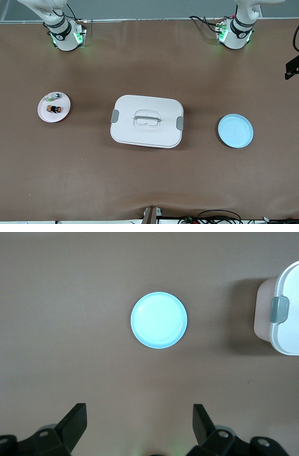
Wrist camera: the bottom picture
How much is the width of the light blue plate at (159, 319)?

About 18.6 cm.

